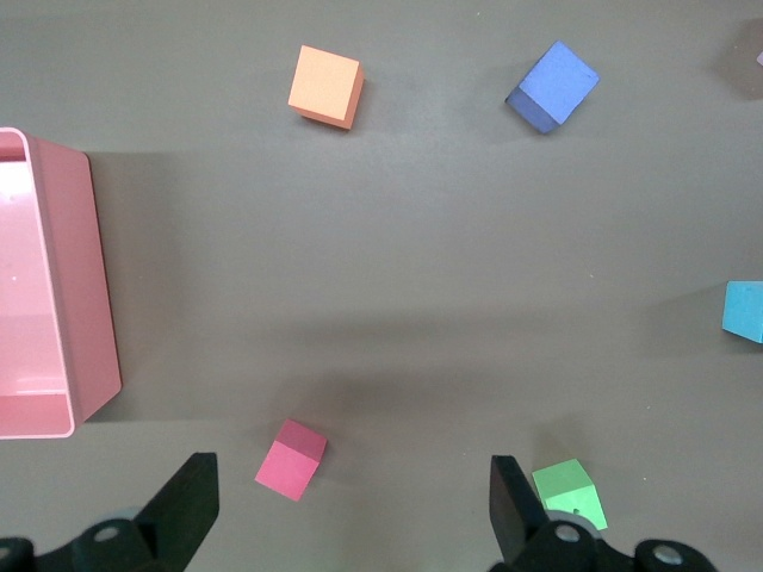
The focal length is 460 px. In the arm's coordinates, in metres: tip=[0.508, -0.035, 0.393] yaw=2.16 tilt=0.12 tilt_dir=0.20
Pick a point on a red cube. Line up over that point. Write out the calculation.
Red cube: at (290, 458)
Where the gripper would land: (391, 277)
Offset right in the picture ≈ -0.120 m
Offset up in the picture ≈ -0.203 m
Picture right, in the arm's axes = (cos(yaw), sin(yaw)) = (cos(2.16), sin(2.16)) = (-0.556, 0.831)
Picture up, in the arm's axes = (-sin(yaw), cos(yaw)) = (-0.831, -0.556)
Move = offset right × picture right + offset up × picture up = -0.120 × (-0.556, 0.831) + (-0.203) × (-0.831, -0.556) = (0.235, 0.013) m
Goal = tip + move = (0.508, -0.035) + (0.235, 0.013) = (0.743, -0.022) m
Distance to move = √(0.235² + 0.013²) = 0.235 m
Lined up before the move (within 0.02 m)? 0.235 ≥ 0.02, so no
